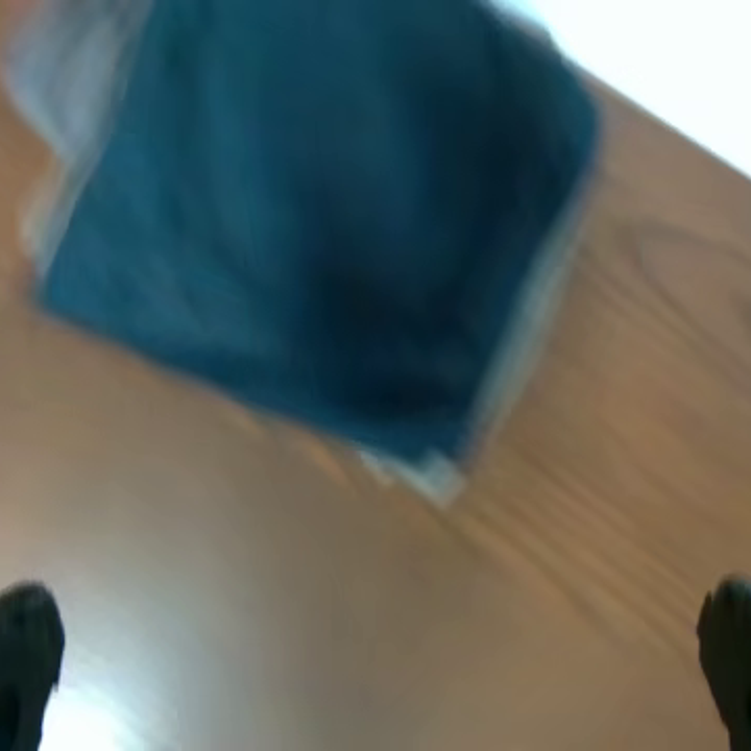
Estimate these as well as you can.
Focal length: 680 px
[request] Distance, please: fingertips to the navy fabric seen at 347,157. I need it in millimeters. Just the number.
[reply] 310
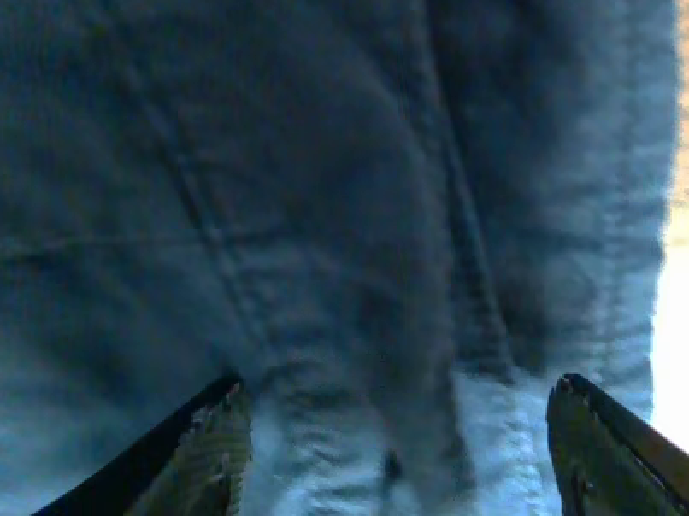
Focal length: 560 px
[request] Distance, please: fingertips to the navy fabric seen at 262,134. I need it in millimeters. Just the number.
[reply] 51
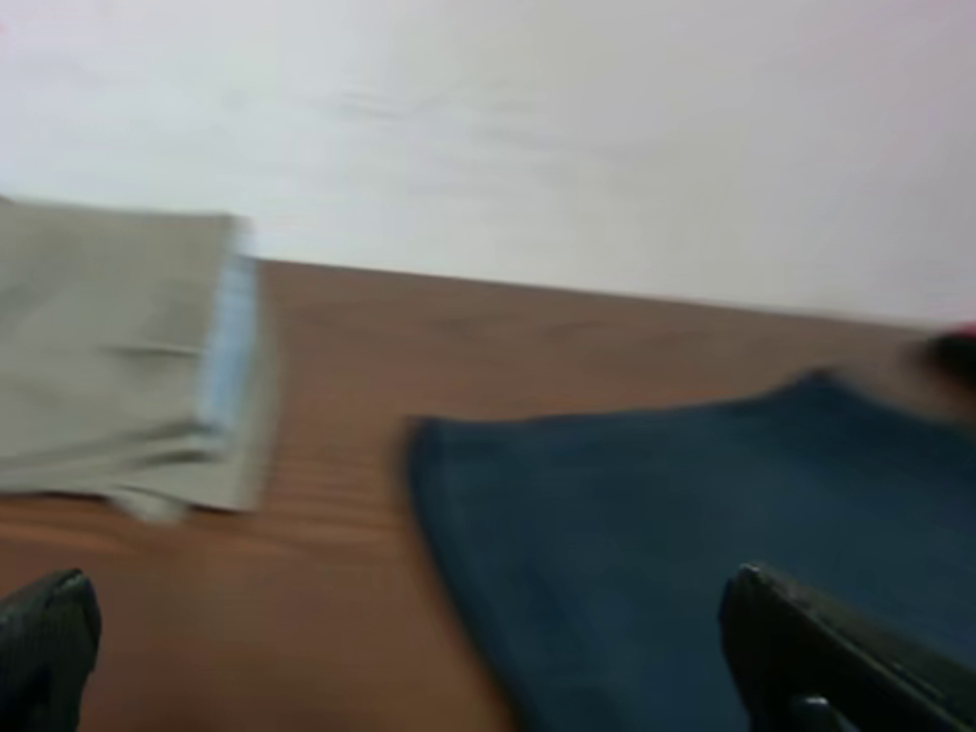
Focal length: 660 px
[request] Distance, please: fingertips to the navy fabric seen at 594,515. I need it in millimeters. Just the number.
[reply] 290
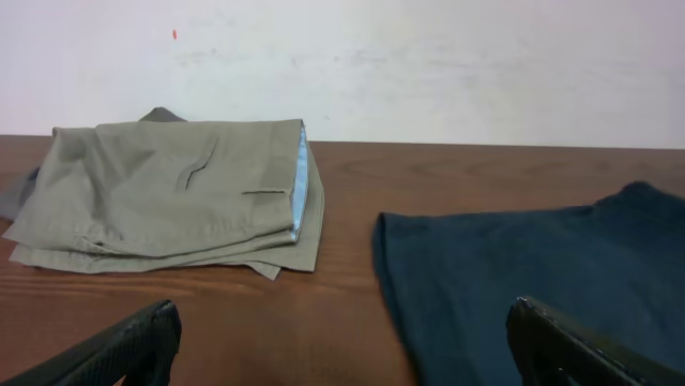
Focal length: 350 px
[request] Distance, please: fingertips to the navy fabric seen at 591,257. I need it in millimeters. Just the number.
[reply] 369
